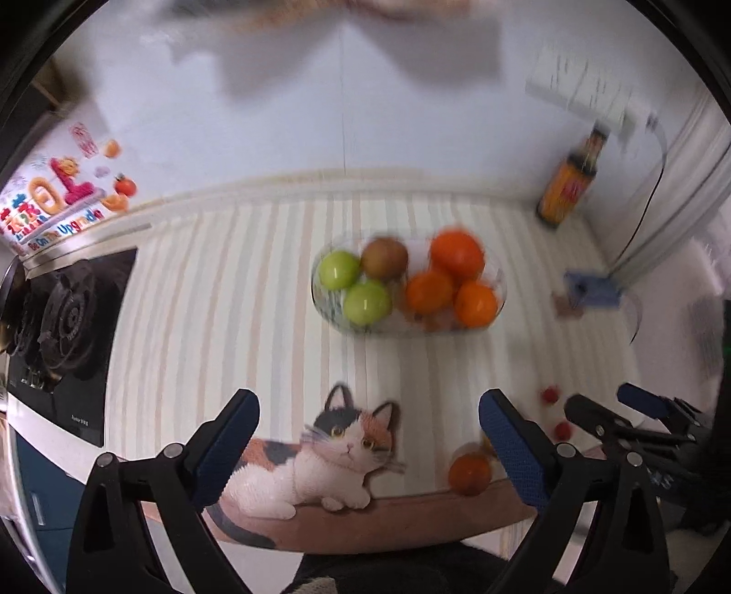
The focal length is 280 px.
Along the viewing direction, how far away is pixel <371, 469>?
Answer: 29.9 centimeters
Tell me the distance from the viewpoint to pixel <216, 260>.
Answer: 41.1 centimeters
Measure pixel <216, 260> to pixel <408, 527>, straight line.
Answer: 48.2 centimeters
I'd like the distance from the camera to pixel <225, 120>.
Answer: 30.2 centimeters
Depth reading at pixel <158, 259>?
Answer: 41.1 centimeters
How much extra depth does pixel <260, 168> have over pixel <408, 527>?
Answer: 13.7 centimeters
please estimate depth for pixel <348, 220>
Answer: 44.6 centimeters
